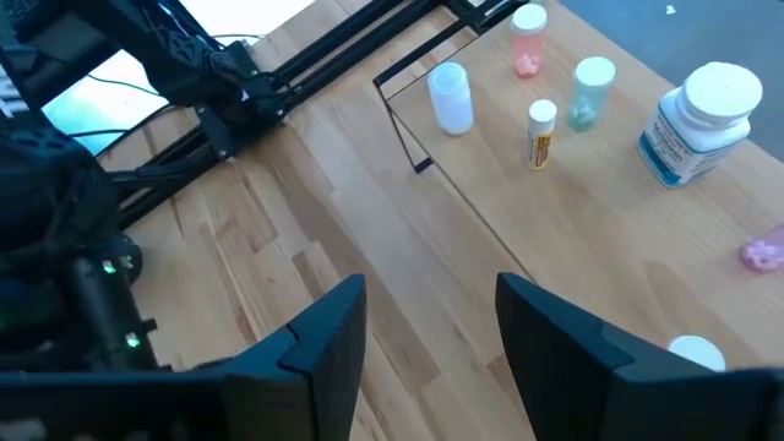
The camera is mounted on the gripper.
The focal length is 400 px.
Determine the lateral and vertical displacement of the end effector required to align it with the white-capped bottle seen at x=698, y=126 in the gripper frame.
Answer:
17.6 cm right; 2.5 cm up.
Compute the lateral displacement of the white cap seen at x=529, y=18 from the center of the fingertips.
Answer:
9.3 cm right.
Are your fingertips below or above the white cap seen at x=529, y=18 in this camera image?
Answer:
Below.
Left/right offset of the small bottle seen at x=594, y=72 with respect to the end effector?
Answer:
13.0 cm right.
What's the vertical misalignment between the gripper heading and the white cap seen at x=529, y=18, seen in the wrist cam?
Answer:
9.6 cm up.
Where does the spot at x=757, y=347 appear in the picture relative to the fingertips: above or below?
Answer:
Below.
